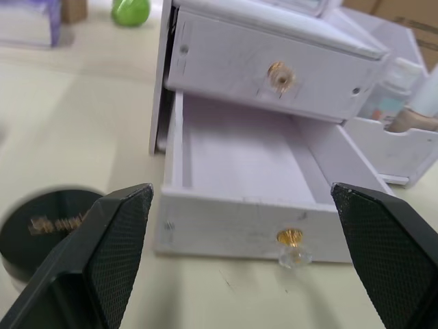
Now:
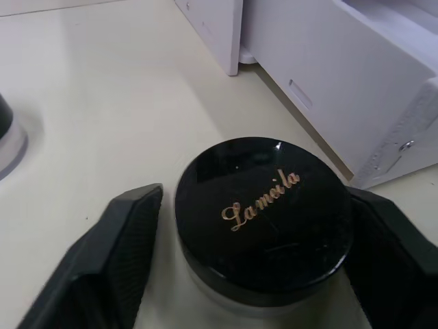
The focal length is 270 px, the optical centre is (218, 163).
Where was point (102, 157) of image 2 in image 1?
[29, 171]
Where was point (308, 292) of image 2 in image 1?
on the gripper
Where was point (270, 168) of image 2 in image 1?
[84, 206]
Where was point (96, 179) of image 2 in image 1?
[14, 182]
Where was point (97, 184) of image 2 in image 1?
[13, 184]
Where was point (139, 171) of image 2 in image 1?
[43, 187]
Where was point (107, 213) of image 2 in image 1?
on the gripper
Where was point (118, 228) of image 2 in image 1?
on the gripper
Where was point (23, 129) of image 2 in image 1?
out of view
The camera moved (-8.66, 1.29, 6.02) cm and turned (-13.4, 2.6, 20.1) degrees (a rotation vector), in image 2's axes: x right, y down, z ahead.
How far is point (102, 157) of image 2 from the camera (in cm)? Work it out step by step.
In image 1: (29, 171)
Lens distortion: small
With the camera's turn undone = (29, 171) rotated by (13.4, -2.6, -20.1) degrees = (16, 177)
Disparity in x = 16 - 102 = -86 px
Pixels from centre = 16 - 218 = -202 px
Depth = (focal length * move right - pixels from centre * move ahead) / disparity = (270 * (-8.66) - (-202) * 6.02) / (-86) = (-2338.2 - (-1216.04)) / (-86) = -1122.16 / (-86) = 13.0 cm
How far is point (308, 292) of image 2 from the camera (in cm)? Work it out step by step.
In image 1: it moves with the camera, so can't triangulate
Estimated depth ≈ 6.5 cm
